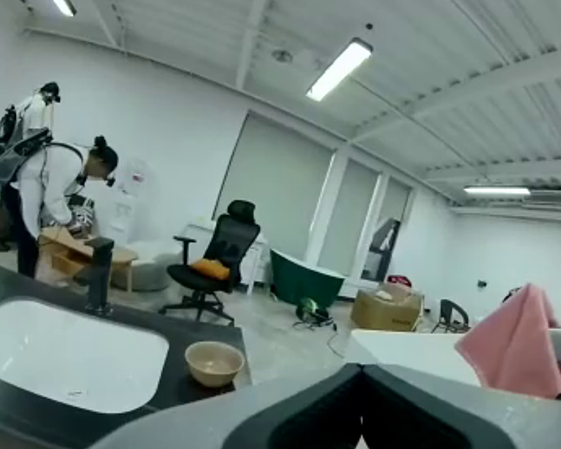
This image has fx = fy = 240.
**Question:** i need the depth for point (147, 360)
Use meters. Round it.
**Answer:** About 0.5 m.

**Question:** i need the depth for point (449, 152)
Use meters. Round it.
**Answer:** About 3.0 m.

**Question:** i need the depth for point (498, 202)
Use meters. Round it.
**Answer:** About 3.4 m.

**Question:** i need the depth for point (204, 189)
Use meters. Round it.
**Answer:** About 3.6 m.

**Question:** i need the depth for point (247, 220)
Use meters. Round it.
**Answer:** About 2.5 m.

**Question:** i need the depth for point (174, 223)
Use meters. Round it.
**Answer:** About 3.5 m.

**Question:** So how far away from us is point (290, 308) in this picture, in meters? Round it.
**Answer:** I'd estimate 3.2 m.

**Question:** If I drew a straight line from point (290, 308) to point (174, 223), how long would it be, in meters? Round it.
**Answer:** Around 1.9 m.

